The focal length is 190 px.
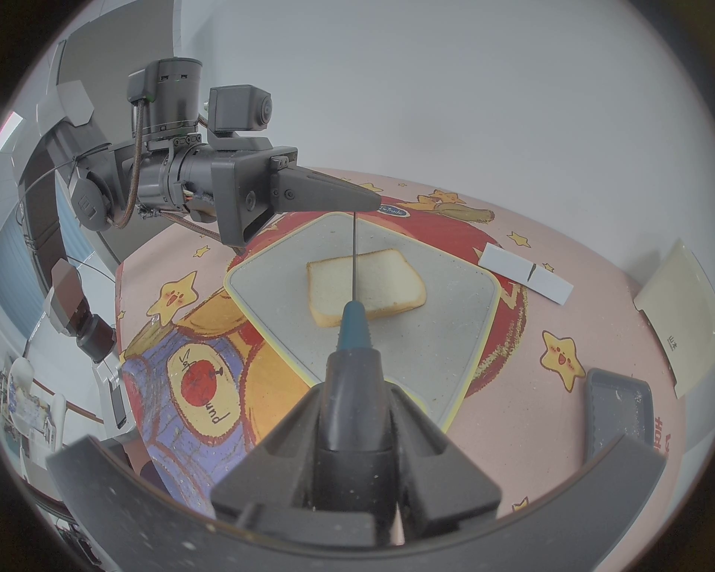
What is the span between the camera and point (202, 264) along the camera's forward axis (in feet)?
0.75

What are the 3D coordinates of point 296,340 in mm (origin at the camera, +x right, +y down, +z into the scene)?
(-49, 44, 148)

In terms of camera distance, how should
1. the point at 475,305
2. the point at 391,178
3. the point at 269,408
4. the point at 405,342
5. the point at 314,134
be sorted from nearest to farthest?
1. the point at 269,408
2. the point at 405,342
3. the point at 475,305
4. the point at 391,178
5. the point at 314,134

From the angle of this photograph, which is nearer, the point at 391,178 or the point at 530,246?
the point at 530,246

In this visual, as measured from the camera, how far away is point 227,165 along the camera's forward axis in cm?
7.2

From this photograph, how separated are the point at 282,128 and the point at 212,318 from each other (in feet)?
2.11

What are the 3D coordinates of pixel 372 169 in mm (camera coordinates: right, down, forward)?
(41, -298, 449)

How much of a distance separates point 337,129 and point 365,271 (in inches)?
18.36

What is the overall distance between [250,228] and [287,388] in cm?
11.2

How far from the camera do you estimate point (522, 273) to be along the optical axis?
0.573 ft

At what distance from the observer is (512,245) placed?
237mm

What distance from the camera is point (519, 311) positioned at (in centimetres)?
16.0

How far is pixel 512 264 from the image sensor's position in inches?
7.07

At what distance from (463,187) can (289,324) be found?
428 mm

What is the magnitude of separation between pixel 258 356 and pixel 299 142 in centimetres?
62.9

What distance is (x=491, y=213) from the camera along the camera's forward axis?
1.008 feet

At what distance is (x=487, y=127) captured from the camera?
0.836ft

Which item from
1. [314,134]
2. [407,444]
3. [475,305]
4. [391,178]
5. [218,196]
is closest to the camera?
[407,444]

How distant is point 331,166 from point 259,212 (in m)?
0.50

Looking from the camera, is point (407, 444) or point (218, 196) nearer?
point (407, 444)

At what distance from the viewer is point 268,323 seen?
0.525ft

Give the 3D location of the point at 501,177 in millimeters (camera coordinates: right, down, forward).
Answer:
(289, -218, 299)

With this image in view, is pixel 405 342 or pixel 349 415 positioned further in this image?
pixel 405 342
